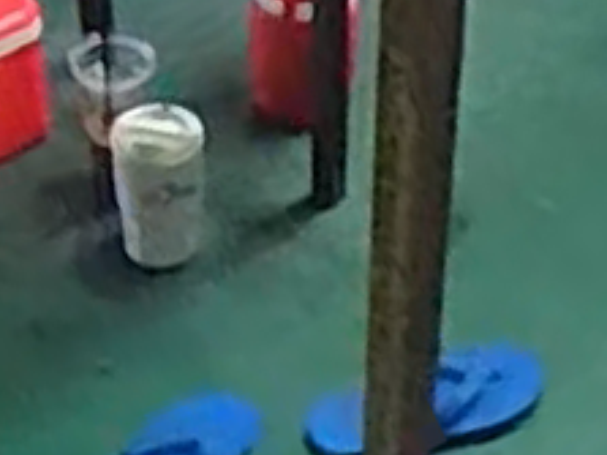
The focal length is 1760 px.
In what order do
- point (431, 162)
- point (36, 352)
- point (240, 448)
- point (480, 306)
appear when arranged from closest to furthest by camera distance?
point (431, 162) < point (240, 448) < point (36, 352) < point (480, 306)

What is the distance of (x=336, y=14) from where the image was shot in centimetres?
191.6

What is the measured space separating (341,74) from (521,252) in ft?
1.478

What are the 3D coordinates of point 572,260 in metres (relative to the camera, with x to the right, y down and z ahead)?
(0.346, 0.042, 2.265)

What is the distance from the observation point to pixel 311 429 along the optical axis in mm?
1655

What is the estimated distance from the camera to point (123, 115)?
1.790 m

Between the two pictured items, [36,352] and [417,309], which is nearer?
[417,309]

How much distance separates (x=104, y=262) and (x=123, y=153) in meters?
0.178

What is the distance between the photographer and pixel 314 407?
5.449 feet

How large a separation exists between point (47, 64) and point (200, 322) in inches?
15.06

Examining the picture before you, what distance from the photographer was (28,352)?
1.836 m

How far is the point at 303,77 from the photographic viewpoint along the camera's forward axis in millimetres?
1977

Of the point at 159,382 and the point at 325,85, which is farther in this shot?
the point at 325,85

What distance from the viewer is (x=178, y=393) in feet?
5.708

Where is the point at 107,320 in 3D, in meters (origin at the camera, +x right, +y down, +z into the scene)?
(-0.208, 0.098, 1.872)

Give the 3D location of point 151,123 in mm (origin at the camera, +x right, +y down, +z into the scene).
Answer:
(-155, -105, 1793)

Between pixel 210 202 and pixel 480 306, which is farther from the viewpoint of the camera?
pixel 480 306

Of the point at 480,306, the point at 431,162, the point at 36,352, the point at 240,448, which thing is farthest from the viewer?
the point at 480,306

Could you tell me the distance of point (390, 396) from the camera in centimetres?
96.6

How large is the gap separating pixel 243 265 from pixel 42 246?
227mm

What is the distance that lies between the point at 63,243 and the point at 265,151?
9.65 inches

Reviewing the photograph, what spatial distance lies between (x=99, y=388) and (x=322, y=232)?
296mm

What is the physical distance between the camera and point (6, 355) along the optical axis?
6.038 feet
